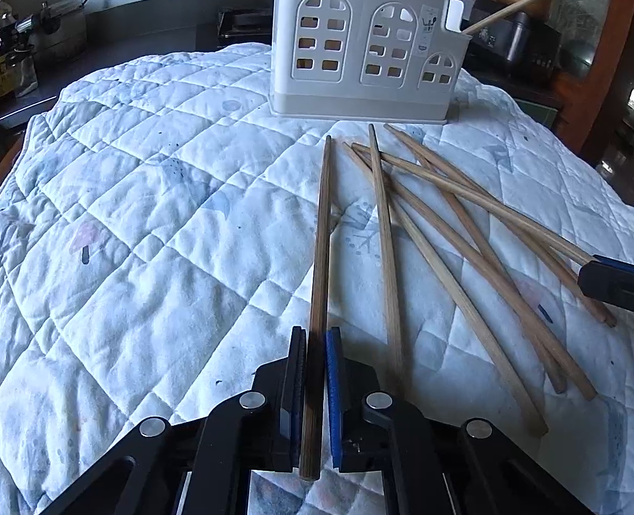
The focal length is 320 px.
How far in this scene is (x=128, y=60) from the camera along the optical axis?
0.50m

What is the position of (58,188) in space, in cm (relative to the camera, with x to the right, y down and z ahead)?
(-20.4, -5.4, 19.1)

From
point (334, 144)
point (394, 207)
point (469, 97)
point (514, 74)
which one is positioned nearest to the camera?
point (394, 207)

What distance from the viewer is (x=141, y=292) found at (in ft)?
0.47

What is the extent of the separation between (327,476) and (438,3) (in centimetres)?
33.7

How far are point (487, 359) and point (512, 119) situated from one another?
0.41 metres

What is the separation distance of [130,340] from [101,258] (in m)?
0.06

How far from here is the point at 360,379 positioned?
3.67 inches

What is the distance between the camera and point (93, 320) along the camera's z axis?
0.13 meters

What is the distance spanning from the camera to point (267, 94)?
1.019 ft

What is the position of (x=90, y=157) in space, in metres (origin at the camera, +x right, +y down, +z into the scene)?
(-0.194, -0.085, 0.219)

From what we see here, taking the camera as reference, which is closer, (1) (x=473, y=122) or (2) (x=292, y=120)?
(2) (x=292, y=120)

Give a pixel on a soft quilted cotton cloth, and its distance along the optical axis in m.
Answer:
(145,241), 0.165 m

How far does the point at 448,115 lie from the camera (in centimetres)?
33.9

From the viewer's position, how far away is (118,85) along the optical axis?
1.096 ft

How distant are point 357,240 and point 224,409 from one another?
0.406ft

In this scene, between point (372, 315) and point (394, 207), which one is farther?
point (394, 207)

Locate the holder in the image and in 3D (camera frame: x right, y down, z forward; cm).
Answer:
(362,46), at (3.9, -17.9, 23.2)

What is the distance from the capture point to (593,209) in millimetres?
255
